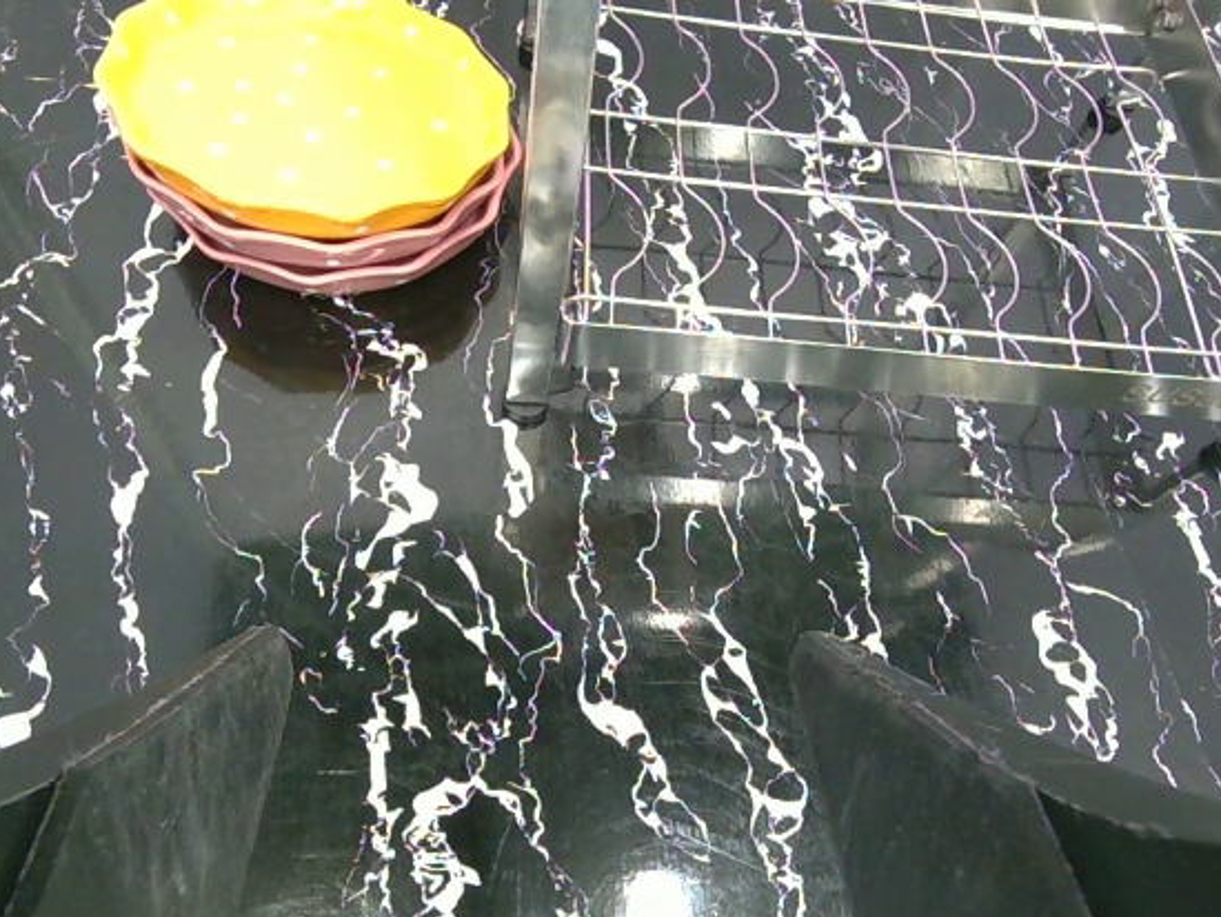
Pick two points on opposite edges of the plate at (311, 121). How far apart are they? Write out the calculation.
Real size ~ 18.3 cm
Opposite edges: (116, 119), (507, 119)
Size in the image = 507 - 116 = 391 px
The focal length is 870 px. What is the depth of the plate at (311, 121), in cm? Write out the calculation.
Depth = focal length * real size / size in the image = 870 * 18.3 / 391 = 40.7 cm
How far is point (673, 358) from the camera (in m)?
0.37
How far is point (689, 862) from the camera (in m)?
0.35
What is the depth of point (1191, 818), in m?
0.07
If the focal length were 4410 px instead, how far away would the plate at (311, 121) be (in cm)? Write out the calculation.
Depth = focal length * real size / size in the image = 4410 * 18.3 / 391 = 206.4 cm
